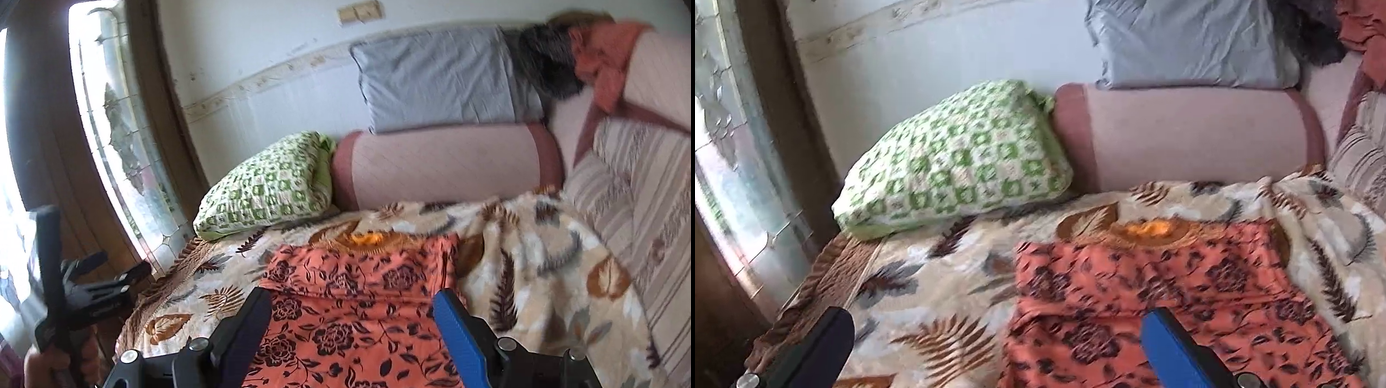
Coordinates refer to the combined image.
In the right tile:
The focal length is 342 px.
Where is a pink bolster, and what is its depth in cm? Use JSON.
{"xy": [1186, 135], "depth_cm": 71.5}
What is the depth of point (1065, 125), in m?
0.82
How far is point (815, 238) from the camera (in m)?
1.11
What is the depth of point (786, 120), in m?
0.98
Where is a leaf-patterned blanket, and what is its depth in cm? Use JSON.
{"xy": [930, 329], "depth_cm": 49.0}
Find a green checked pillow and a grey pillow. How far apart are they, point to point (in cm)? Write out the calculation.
Green checked pillow: at (957, 158), depth ≈ 70.2 cm
Grey pillow: at (1180, 24), depth ≈ 71.3 cm
Gap in the image plane ≈ 69.5 cm
Depth gap = 71.3 − 70.2 = 1.1 cm
Distance = √(gap in the image plane² + depth gap²) = √(69.5² + 1.1²) = 69.5 cm
